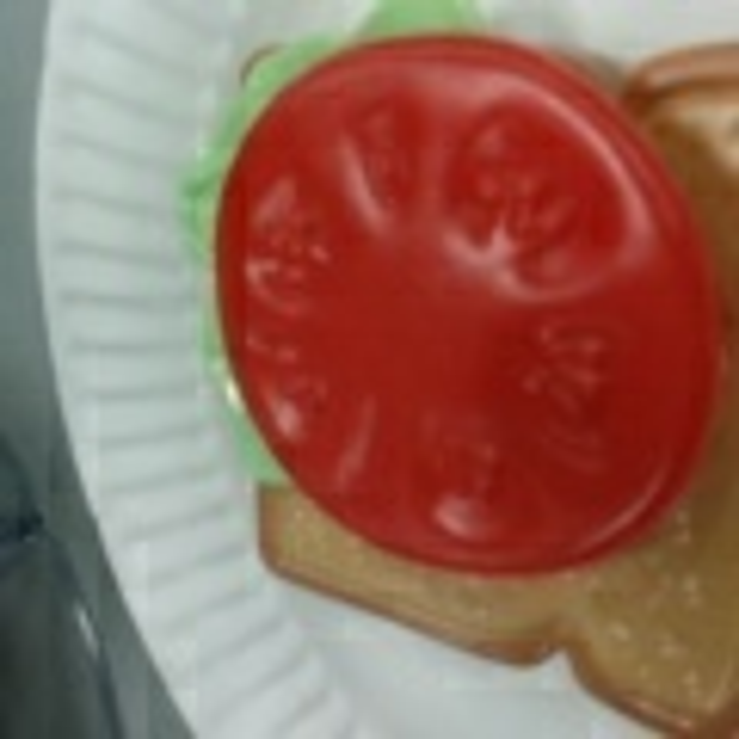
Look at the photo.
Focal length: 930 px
[request] Between the point at (x=477, y=323) and the point at (x=21, y=230), which is nearer the lens?
Options: the point at (x=21, y=230) | the point at (x=477, y=323)
[reply] the point at (x=477, y=323)
[request] Guess how far the point at (x=471, y=354) is from the lens.
Options: 6.3 inches | 9.1 inches | 4.3 inches
[reply] 4.3 inches
[request] Camera distance of the point at (x=132, y=169)?
Options: 6.1 inches | 11.5 inches | 40.4 inches | 21.5 inches
[reply] 6.1 inches
[request] Out of the point at (x=545, y=169) and the point at (x=267, y=668), which one is the farther away?
Options: the point at (x=267, y=668) | the point at (x=545, y=169)
[reply] the point at (x=267, y=668)
[request] Camera distance of the point at (x=662, y=292)?
Options: 3.8 inches | 7.3 inches
[reply] 3.8 inches
[request] How long would a straight line from the point at (x=545, y=169) to the point at (x=267, y=668) be?
Options: 2.4 inches | 4.2 inches | 1.4 inches
[reply] 4.2 inches
